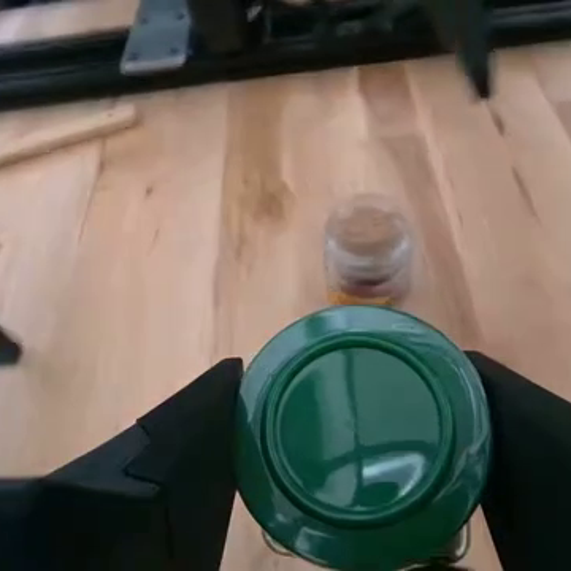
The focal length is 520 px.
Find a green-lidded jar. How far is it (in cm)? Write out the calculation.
Pixel: (364, 419)
Opposite edges: (237, 438), (489, 438)
Size in pixels = 489 − 237 = 252 px
True size ≈ 4.1 cm
Distance = focal length × true size / size in pixels = 520 × 4.1 / 252 = 8.5 cm
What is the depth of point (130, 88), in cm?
39.9
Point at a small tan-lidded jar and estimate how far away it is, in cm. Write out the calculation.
Pixel: (368, 235)
Opposite edges: (325, 249), (413, 249)
Size in pixels = 413 − 325 = 88 px
True size ≈ 3.8 cm
Distance = focal length × true size / size in pixels = 520 × 3.8 / 88 = 22.5 cm
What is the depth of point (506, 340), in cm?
24.5
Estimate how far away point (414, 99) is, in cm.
36.5
